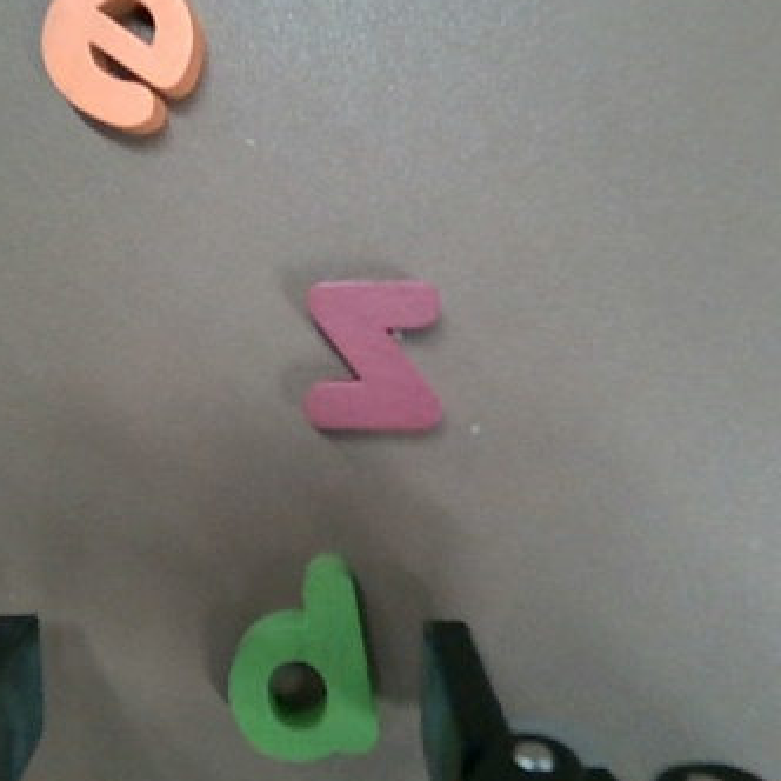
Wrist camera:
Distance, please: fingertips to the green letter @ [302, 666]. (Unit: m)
0.012 m
